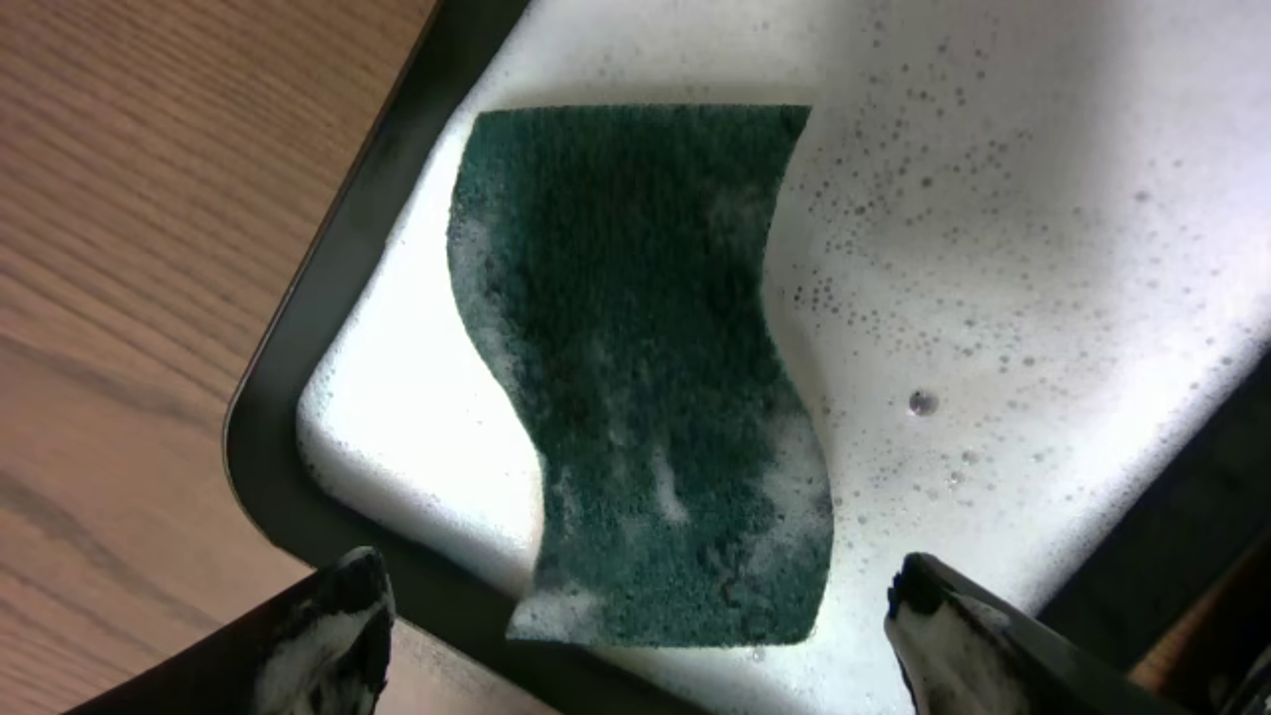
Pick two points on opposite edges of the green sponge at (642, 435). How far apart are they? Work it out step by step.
Actual size ≈ 12.7 cm
Edges: (624, 106), (654, 646)
Apparent size = √((654 - 624)² + (646 - 106)²) = 541 px
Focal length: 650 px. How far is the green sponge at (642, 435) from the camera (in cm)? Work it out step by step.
Depth = focal length × actual size / apparent size = 650 × 12.7 / 541 = 15.3 cm
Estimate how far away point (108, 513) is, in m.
0.191
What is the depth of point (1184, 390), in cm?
15.8
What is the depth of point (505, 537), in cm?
18.1
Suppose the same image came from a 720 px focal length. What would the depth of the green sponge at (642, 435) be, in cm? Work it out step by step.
Depth = focal length × actual size / apparent size = 720 × 12.7 / 541 = 16.9 cm
